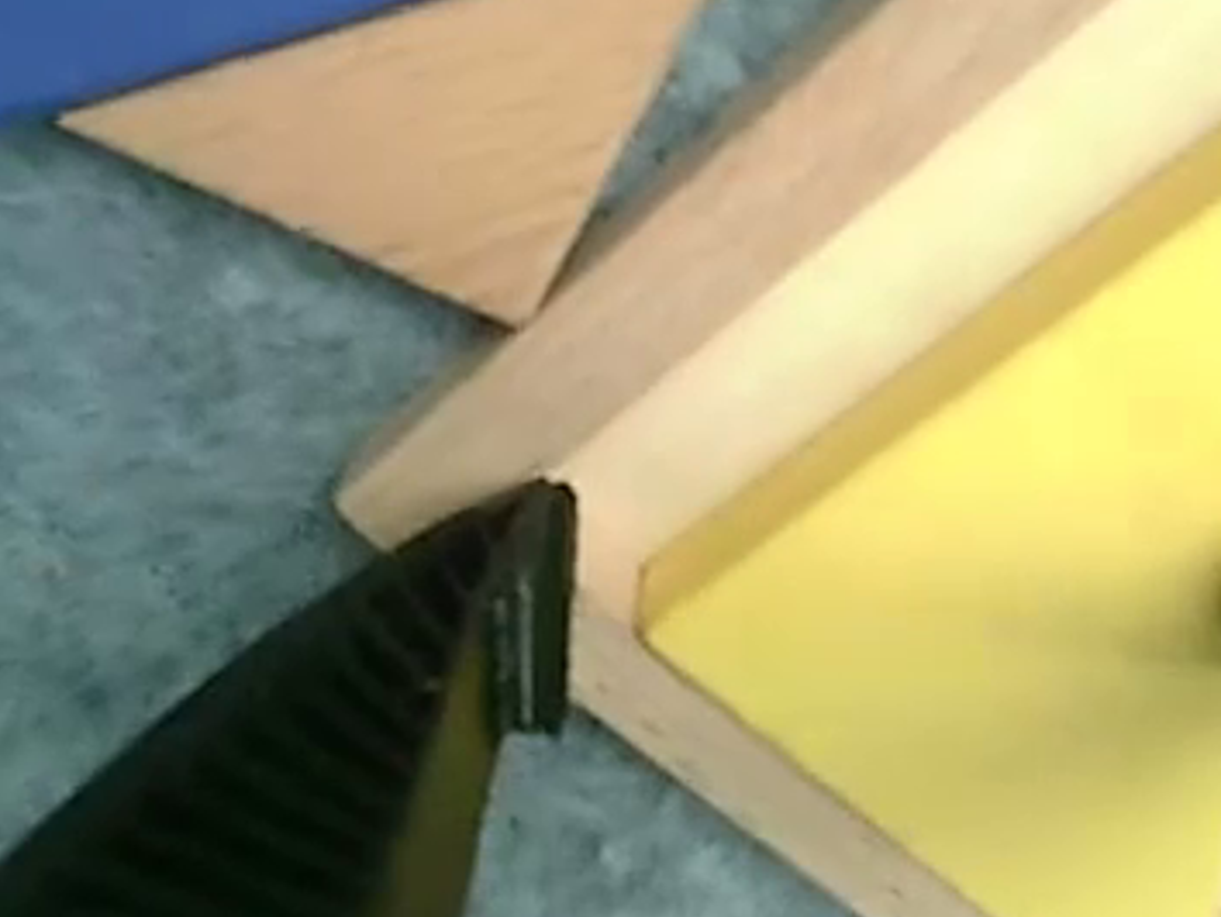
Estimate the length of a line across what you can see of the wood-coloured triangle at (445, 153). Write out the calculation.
Real size ~ 2.3 cm
Edges: (402, 7), (494, 318)
Size in pixels = sqrt((494 - 402)**2 + (318 - 7)**2) = 324 px
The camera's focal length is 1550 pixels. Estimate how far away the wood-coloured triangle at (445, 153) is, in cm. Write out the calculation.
Depth = focal length * real size / size in pixels = 1550 * 2.3 / 324 = 11.0 cm
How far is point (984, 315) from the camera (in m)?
0.114
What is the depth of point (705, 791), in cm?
13.2
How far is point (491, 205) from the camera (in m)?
0.105
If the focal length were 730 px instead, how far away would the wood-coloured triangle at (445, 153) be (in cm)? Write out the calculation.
Depth = focal length * real size / size in pixels = 730 * 2.3 / 324 = 5.2 cm
